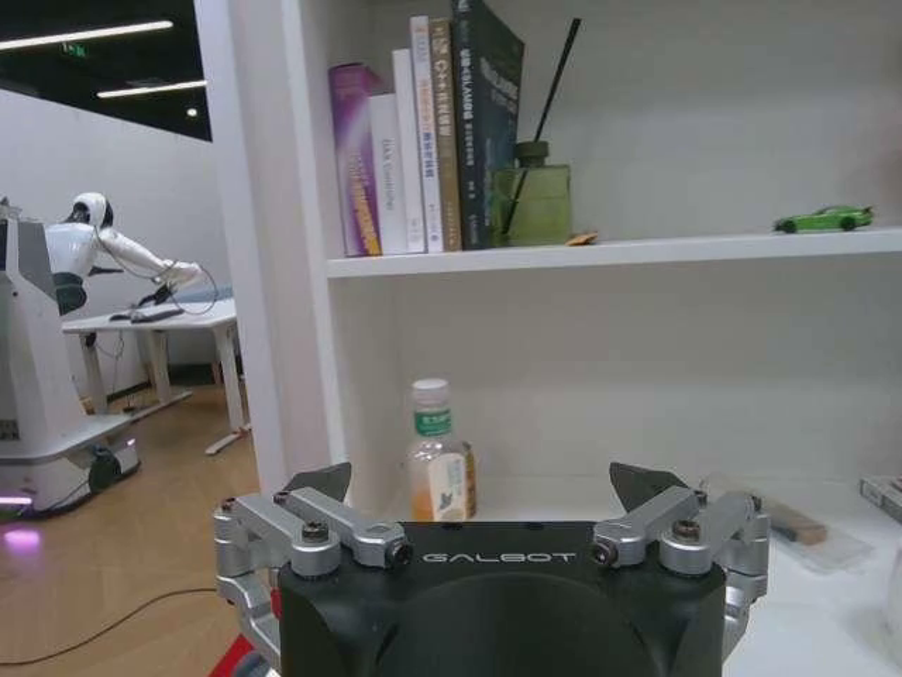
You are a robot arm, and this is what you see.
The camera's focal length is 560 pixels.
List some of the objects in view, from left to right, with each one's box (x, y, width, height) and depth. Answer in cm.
1. white desk: [62, 299, 189, 157]; 311.7 cm
2. purple book: [330, 63, 52, 194]; 59.0 cm
3. white book: [369, 94, 40, 161]; 61.1 cm
4. white book: [393, 49, 33, 203]; 56.6 cm
5. clear plastic bottle: [407, 378, 68, 144]; 60.8 cm
6. white book: [410, 16, 34, 236]; 55.7 cm
7. brown book: [430, 18, 32, 233]; 56.8 cm
8. black book: [452, 0, 72, 250]; 59.9 cm
9. white desk: [476, 475, 426, 202]; 48.3 cm
10. green glass diffuser bottle: [490, 141, 82, 106]; 63.4 cm
11. small orange object: [567, 233, 31, 14]; 56.6 cm
12. clear plastic package: [700, 474, 174, 100]; 59.7 cm
13. green toy car: [774, 206, 100, 28]; 53.0 cm

